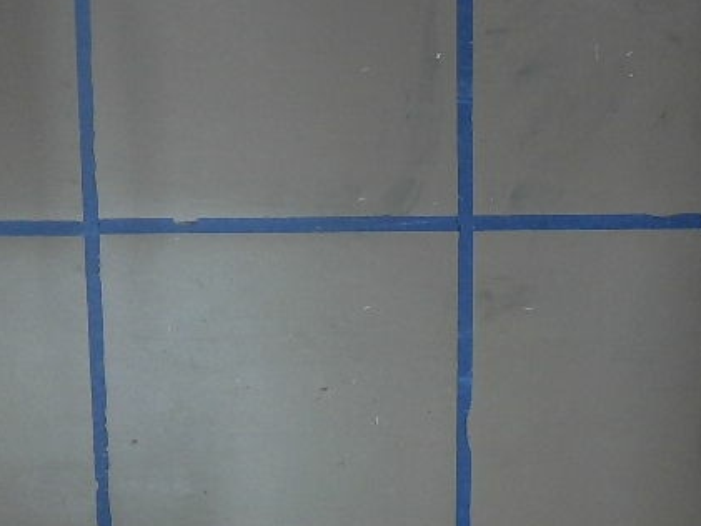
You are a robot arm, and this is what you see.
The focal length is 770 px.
**Distance of the surface at (610, 245) from the lens?
a) 92 centimeters
b) 49 centimeters**
b

**Next, the distance between the surface at (670, 24) and the surface at (661, 250).
a) 129 centimeters
b) 30 centimeters
c) 14 centimeters
d) 62 centimeters**
c

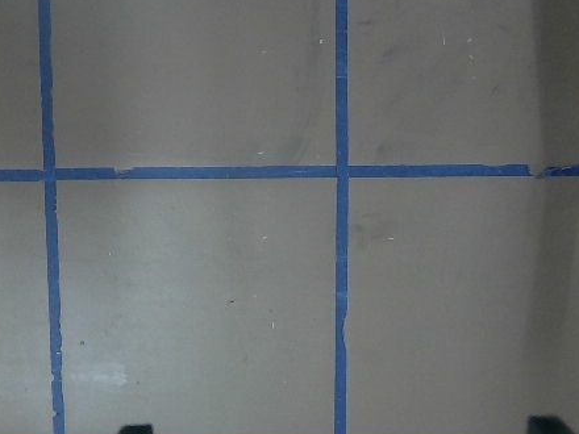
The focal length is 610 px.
**Distance of the surface at (233, 257) from the lens?
a) 34 centimeters
b) 51 centimeters**
b

**Next, the distance between the surface at (283, 154) and the surface at (233, 257).
a) 5 centimeters
b) 35 centimeters
c) 10 centimeters
d) 18 centimeters**
c

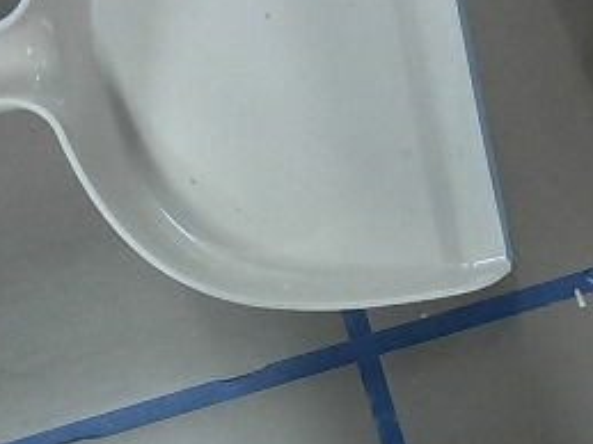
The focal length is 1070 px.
**Distance of the surface at (92, 392) from the lens?
a) 197 centimeters
b) 95 centimeters
c) 22 centimeters
d) 45 centimeters**
d

**Next, the distance between the surface at (236, 287) and the surface at (479, 264).
a) 7 centimeters
b) 11 centimeters
c) 16 centimeters
d) 5 centimeters**
b

